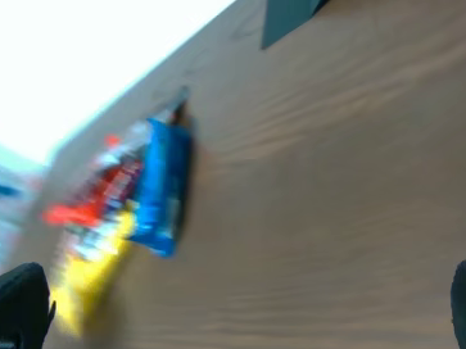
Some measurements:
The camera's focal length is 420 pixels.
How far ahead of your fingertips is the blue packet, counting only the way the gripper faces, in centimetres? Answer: 34.5 cm
